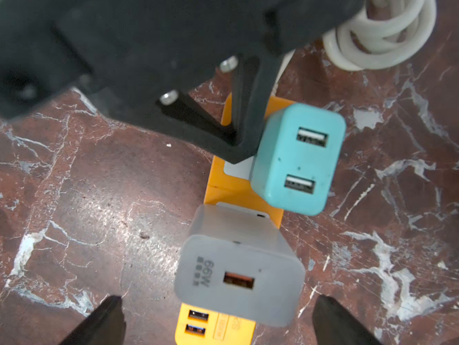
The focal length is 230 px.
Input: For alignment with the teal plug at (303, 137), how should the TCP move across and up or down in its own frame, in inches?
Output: right: 1.3 inches, up: 2.3 inches
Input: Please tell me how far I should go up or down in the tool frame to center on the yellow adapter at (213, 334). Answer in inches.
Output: down: 2.5 inches
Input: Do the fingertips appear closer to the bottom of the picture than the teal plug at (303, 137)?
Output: yes
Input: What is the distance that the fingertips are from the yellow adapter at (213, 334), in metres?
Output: about 0.070 metres
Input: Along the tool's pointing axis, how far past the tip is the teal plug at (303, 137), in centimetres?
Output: about 2.6 centimetres
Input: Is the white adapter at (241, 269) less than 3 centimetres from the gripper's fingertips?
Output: yes
